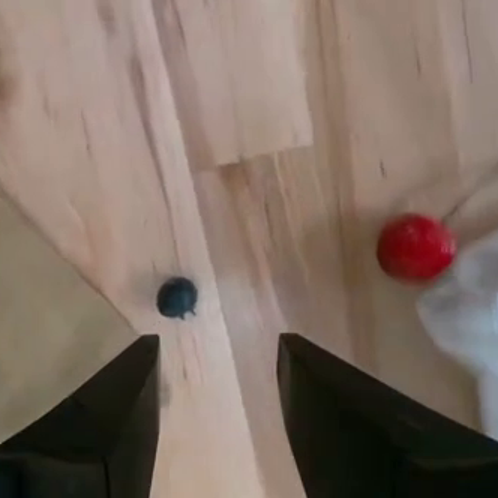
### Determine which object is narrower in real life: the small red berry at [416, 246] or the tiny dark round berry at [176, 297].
The tiny dark round berry.

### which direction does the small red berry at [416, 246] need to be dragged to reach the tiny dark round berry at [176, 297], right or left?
Left.

